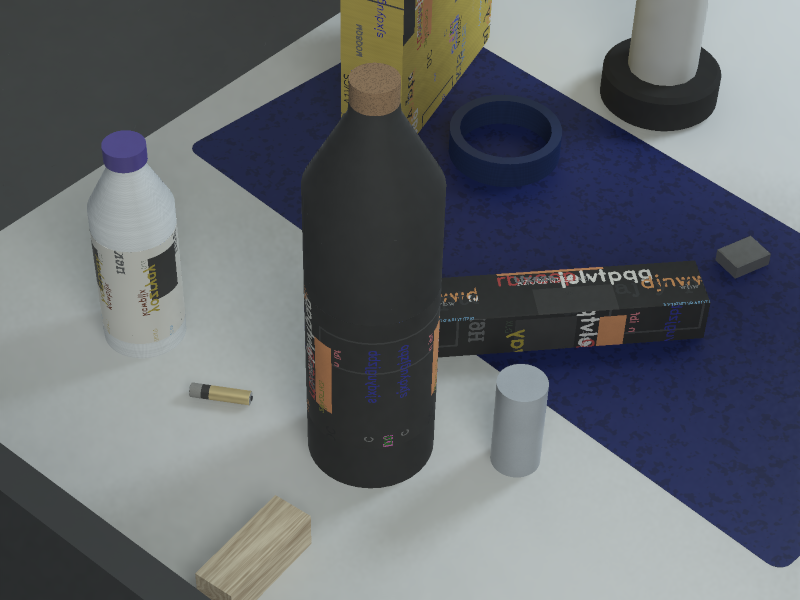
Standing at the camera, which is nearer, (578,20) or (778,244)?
(778,244)

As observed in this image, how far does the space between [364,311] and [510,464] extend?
0.604 ft

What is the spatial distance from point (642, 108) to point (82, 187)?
0.47m

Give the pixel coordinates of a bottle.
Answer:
(136,251)

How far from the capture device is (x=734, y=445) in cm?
119.6

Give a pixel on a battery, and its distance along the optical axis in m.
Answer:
[220, 393], 1.210 m

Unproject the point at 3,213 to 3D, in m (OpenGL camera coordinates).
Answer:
(-0.588, 0.128, -2.533)

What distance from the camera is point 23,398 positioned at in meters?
1.22

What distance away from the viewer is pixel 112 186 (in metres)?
1.16

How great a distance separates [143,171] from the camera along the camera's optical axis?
1157 millimetres

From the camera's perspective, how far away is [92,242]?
119.1cm

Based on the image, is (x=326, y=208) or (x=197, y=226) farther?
(x=197, y=226)

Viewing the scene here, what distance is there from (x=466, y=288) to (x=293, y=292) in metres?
0.14

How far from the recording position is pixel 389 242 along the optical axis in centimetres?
100.8

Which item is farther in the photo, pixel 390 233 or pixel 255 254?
pixel 255 254

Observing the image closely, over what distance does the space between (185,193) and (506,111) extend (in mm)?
282

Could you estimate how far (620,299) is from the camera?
1.25m

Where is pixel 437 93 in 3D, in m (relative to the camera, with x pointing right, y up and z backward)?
(0.032, 0.176, -1.457)

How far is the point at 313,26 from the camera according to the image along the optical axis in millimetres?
2897
